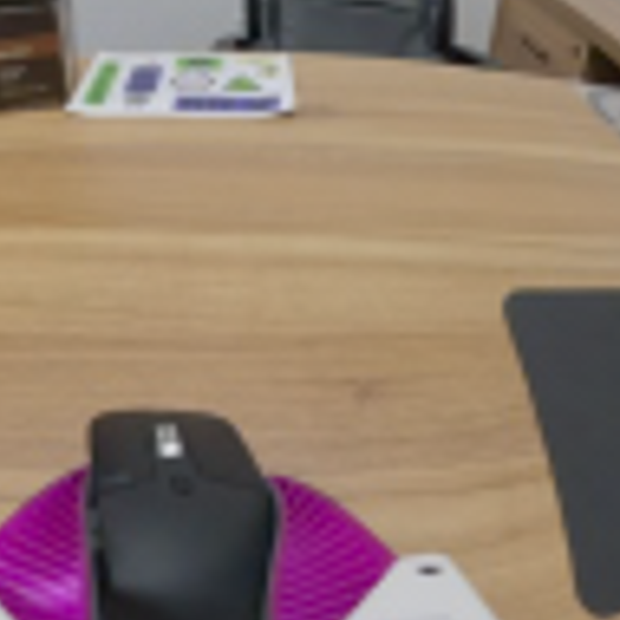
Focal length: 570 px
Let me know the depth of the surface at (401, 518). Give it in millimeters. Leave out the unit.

241

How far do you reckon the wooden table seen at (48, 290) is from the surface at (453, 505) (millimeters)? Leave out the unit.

245

